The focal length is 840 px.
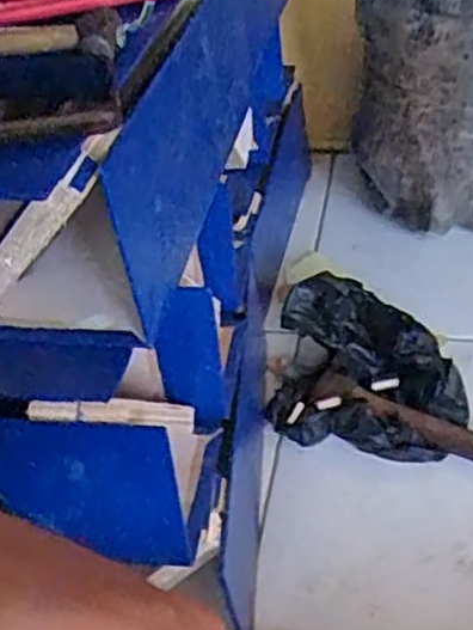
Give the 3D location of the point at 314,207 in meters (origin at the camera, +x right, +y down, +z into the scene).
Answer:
(0.094, -0.129, 1.005)

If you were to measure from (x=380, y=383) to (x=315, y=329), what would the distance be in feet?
0.253

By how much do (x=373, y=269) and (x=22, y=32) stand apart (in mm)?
512

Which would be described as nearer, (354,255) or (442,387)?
(442,387)

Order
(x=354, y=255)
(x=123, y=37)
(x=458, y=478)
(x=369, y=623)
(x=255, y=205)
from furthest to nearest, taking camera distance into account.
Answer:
(x=354, y=255) > (x=255, y=205) > (x=458, y=478) > (x=369, y=623) > (x=123, y=37)

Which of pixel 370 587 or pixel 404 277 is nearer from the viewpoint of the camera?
pixel 370 587

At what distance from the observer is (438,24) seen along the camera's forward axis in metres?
0.755

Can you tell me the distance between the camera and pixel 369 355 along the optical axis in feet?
2.492

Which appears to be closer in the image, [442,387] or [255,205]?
[442,387]

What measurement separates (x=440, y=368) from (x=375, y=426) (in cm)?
8.1

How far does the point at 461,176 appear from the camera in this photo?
845 mm

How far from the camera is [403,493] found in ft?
2.229

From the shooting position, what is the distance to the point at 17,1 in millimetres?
524

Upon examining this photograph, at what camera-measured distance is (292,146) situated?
44.04 inches

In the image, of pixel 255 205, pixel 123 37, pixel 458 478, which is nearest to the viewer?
pixel 123 37

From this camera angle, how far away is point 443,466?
69.0 centimetres

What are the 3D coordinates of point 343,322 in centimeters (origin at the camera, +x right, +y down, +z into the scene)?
(9.8, 0.7, 76.1)

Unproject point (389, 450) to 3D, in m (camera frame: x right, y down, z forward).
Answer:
(0.130, 0.114, 0.701)

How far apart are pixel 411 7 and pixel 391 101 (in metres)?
0.096

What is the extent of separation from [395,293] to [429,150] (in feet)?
0.494

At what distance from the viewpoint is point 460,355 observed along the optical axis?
79.8 centimetres

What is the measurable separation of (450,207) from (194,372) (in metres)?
0.420

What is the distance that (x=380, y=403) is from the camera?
729 millimetres
